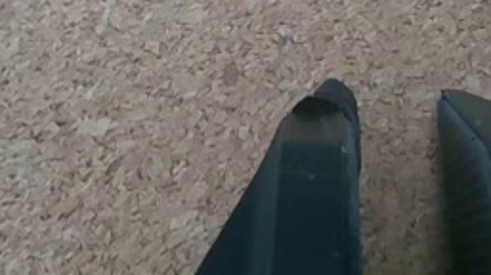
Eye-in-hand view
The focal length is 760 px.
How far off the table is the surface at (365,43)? Approx. 0.0 inches
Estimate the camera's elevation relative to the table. Approx. 3.6 inches
